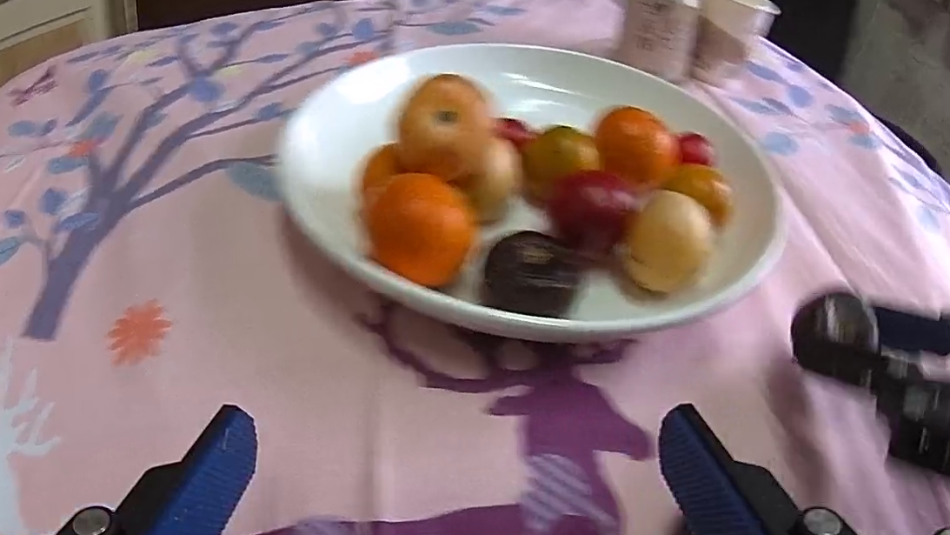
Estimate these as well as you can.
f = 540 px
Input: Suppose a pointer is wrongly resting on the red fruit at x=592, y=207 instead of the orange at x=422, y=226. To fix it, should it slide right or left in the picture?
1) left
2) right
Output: 1)
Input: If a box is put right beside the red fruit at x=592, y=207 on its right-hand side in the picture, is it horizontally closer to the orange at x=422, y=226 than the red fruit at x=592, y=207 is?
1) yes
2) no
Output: 2)
